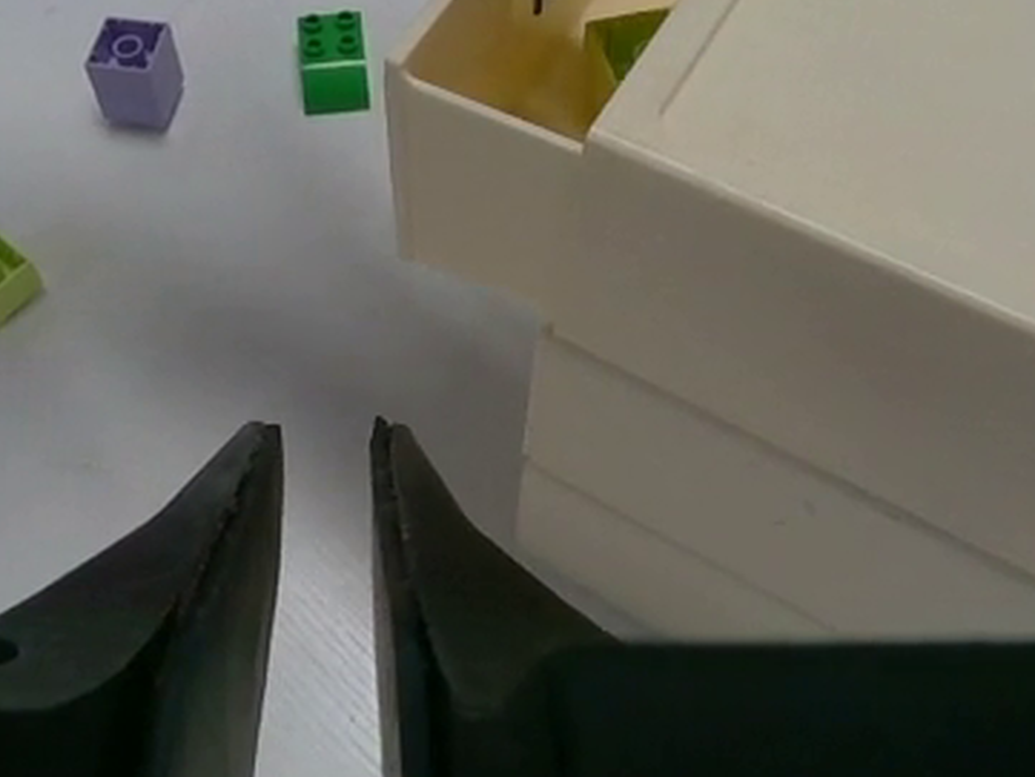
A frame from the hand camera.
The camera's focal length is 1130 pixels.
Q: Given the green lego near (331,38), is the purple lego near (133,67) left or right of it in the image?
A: left
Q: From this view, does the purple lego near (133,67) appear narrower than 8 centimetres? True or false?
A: true
